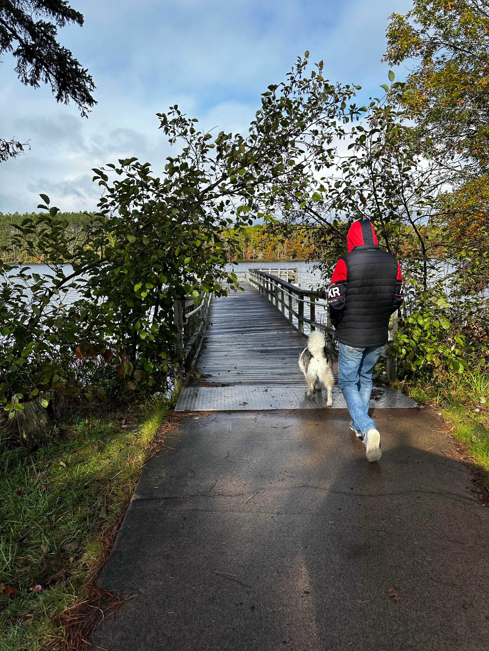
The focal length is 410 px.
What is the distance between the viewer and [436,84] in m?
12.6

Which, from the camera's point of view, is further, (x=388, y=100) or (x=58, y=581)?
(x=388, y=100)

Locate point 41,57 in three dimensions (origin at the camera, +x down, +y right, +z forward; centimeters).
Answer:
(-389, -295, 600)

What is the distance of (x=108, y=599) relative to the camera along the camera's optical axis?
6.59 feet

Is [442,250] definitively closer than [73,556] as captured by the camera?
No

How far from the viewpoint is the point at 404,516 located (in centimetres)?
261

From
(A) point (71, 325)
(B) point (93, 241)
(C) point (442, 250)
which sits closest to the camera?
(A) point (71, 325)

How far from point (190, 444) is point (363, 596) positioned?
211 centimetres

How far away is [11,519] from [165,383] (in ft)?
8.64

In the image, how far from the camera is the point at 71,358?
14.3 feet

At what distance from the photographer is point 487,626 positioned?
179 cm

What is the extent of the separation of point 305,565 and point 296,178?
12.9 ft

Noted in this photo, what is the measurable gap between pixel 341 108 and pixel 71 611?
199 inches

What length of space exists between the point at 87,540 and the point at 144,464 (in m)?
0.91

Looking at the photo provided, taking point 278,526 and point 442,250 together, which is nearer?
point 278,526

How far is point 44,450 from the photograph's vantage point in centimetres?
393

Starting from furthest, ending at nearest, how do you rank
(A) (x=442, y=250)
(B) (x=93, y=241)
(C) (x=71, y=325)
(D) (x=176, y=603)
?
(A) (x=442, y=250) > (B) (x=93, y=241) > (C) (x=71, y=325) > (D) (x=176, y=603)

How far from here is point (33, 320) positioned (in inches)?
150

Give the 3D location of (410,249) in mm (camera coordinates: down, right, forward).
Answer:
(-975, 2131, 5293)

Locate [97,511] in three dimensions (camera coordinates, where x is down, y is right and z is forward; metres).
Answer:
(1.29, -1.02, 2.86)

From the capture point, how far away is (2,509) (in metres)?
2.99

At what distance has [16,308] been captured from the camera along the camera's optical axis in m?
3.77

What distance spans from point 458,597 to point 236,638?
1062mm
